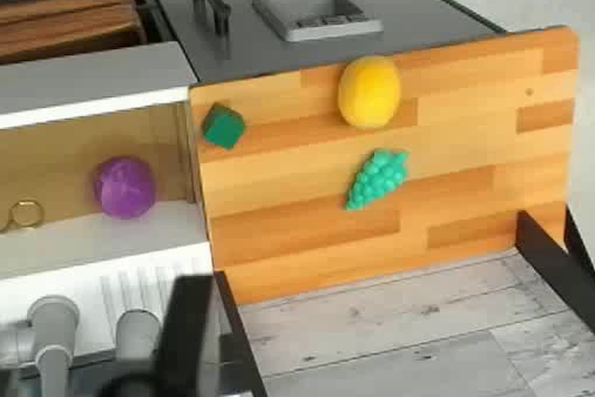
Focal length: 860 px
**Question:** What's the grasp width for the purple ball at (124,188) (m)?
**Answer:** Approx. 0.06 m.

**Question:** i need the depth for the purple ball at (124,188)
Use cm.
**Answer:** Approx. 87 cm.

